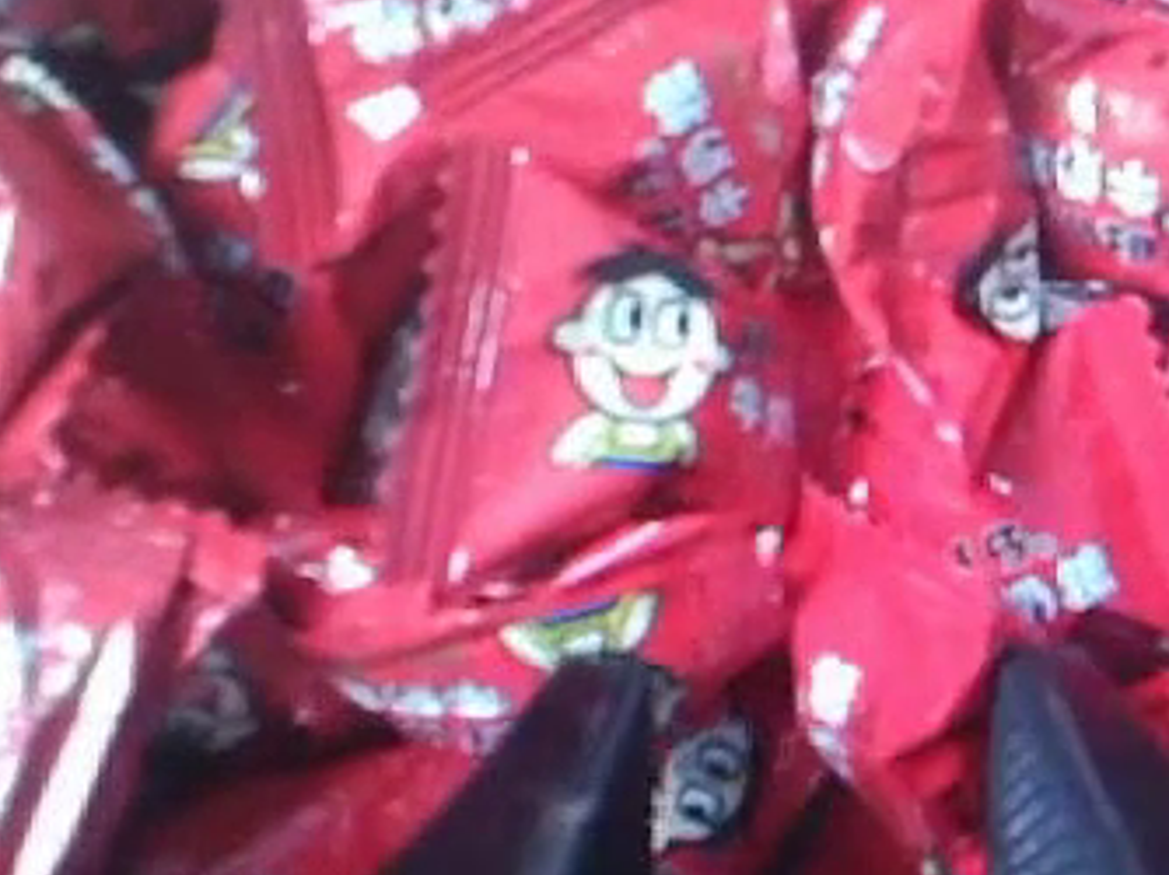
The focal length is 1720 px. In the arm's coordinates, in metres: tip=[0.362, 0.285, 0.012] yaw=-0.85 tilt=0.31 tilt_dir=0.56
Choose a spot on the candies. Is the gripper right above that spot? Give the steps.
Candies: at (638, 348)
Where the gripper would land: (828, 769)
Gap right in the picture: about -0.013 m
Gap up in the picture: about 0.029 m
Picture right, in the arm's axes = (cos(yaw), sin(yaw)) = (cos(-0.85), sin(-0.85)) = (0.660, -0.751)
Picture up, in the arm's axes = (-sin(yaw), cos(yaw)) = (0.751, 0.660)
Move = gap right * picture right + gap up * picture up = -0.013 * (0.660, -0.751) + 0.029 * (0.751, 0.660) = (0.013, 0.029) m
Target = tip + move = (0.362, 0.285) + (0.013, 0.029) = (0.375, 0.314) m
Distance to move = sqrt(0.013^2 + 0.029^2) = 0.032 m
Lined up (within 0.02 m)? 0.032 >= 0.02, so no
